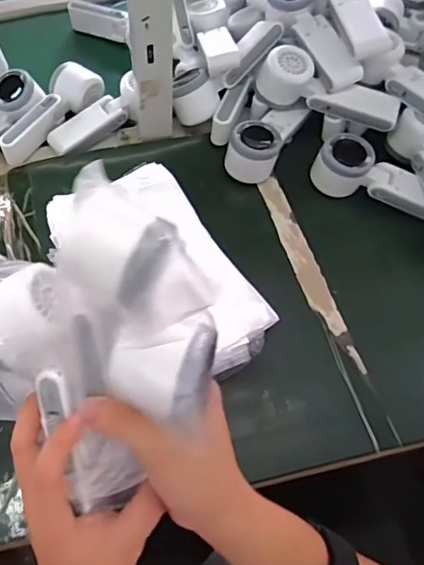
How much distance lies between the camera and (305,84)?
2.043ft

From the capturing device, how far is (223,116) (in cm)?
61.0

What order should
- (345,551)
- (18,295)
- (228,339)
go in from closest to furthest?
(18,295)
(345,551)
(228,339)

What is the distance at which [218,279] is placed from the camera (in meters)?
0.527

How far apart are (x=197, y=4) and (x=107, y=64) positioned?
0.176m

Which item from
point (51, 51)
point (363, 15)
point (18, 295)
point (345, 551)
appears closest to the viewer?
point (18, 295)

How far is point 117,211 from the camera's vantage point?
0.294m

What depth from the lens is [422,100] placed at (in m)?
0.617

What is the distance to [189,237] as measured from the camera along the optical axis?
0.540m

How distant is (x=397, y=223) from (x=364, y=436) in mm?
254

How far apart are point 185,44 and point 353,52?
212mm

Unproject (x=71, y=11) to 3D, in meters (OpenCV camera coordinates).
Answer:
(-0.215, -0.416, 0.726)

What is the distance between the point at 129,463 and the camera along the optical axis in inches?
12.99

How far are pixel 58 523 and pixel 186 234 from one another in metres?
0.306

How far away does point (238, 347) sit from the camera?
1.615ft

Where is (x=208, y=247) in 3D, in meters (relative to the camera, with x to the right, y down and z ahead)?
(-0.007, -0.038, 0.539)

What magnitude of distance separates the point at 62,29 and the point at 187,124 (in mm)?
308

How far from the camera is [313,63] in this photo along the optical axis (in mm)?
611

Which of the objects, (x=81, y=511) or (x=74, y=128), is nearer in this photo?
(x=81, y=511)

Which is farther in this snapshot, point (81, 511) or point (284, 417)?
point (284, 417)

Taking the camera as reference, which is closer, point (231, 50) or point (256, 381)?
point (256, 381)

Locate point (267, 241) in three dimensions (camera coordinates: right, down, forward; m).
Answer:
(0.059, -0.049, 0.599)

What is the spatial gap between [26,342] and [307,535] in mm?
221
